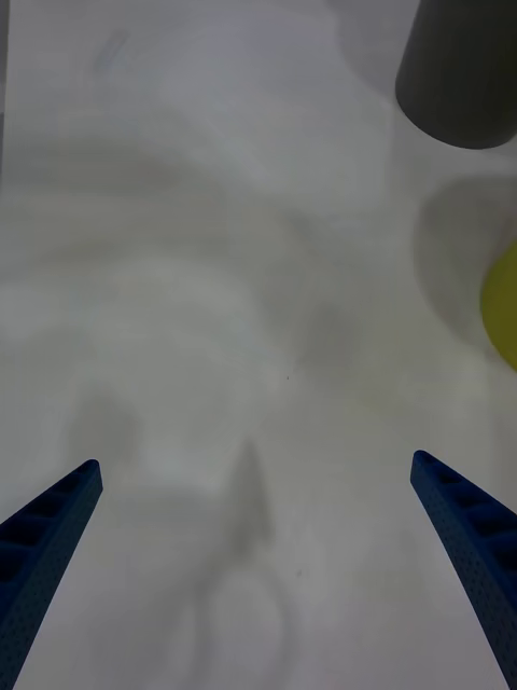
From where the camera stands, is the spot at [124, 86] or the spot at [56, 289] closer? spot at [56, 289]
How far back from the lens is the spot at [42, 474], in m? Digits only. 0.298
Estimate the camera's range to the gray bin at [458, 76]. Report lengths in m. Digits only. 0.431
